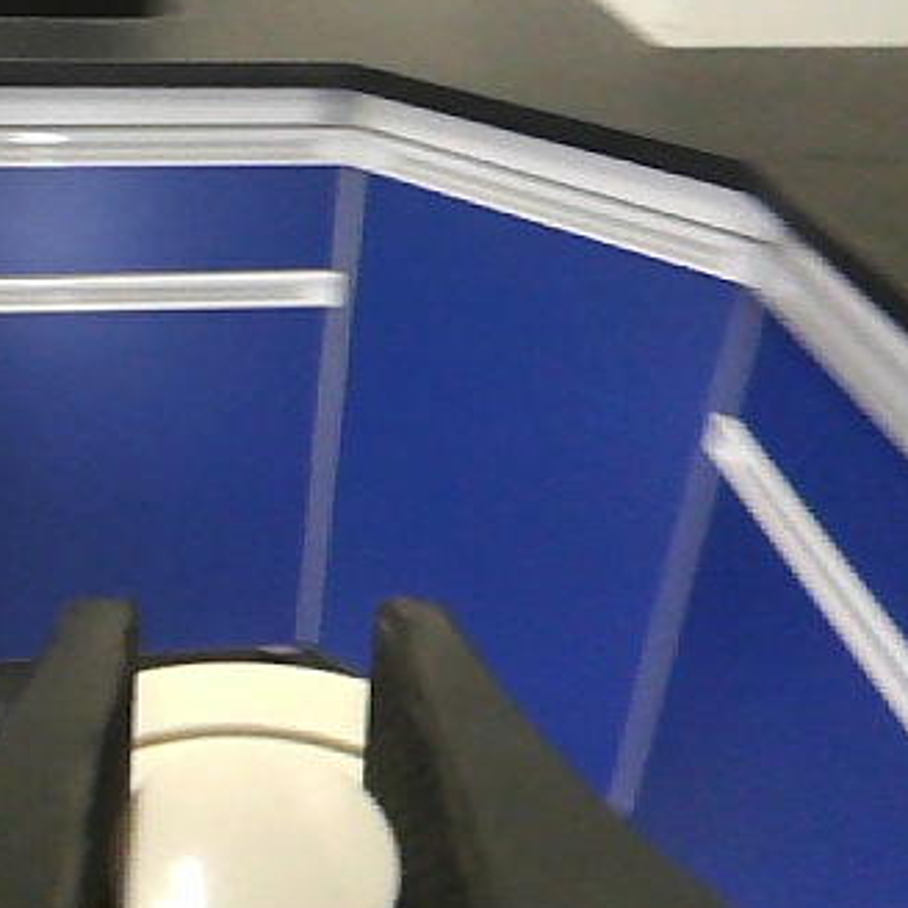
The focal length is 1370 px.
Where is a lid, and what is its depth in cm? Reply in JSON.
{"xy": [247, 870], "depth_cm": 9.1}
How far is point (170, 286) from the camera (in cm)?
127.4
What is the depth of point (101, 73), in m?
1.155
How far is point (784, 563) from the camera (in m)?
1.046
